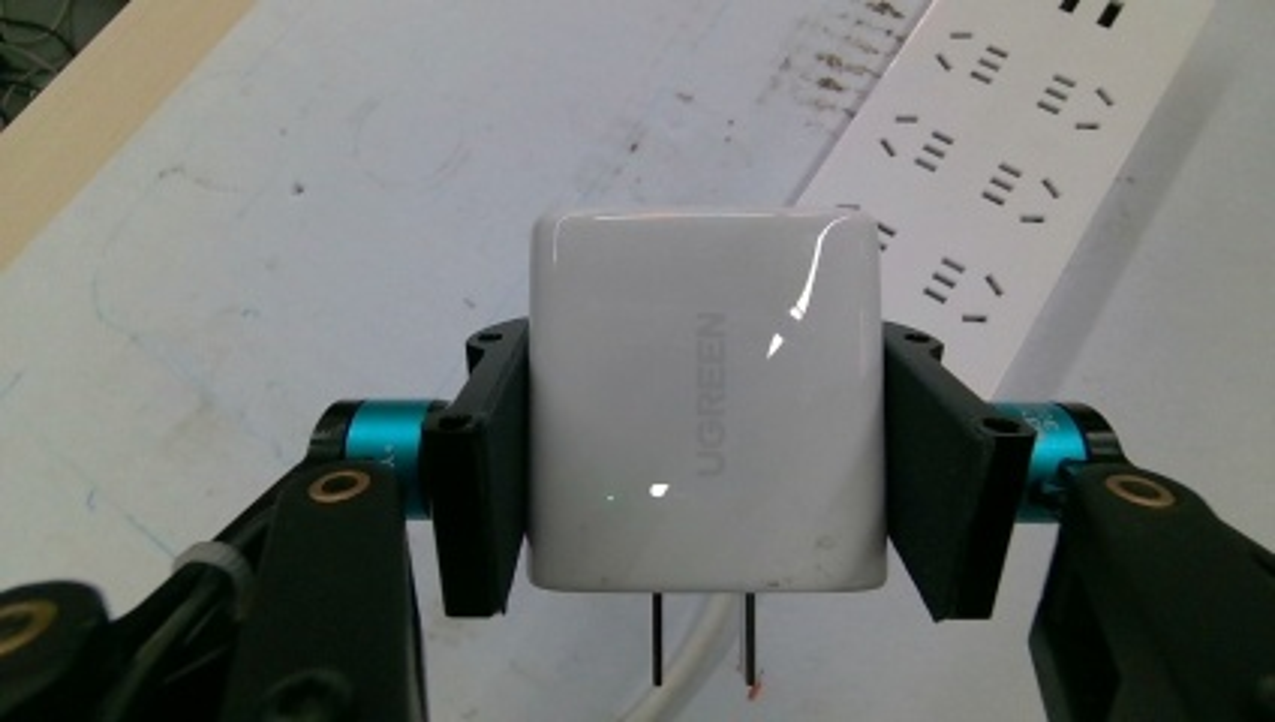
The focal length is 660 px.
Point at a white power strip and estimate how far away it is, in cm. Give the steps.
Pixel: (981, 151)
Endpoints: (885, 76), (1099, 199)
Size in pixels = sqrt((1099 - 885)**2 + (199 - 76)**2) = 247 px
Physical size ~ 8.4 cm
Distance from the camera = focal length * physical size / size in pixels = 660 * 8.4 / 247 = 22.4 cm
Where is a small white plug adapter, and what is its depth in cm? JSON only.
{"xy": [711, 425], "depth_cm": 7.7}
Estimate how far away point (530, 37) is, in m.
0.297
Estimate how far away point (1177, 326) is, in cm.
23.2
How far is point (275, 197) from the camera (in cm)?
28.8
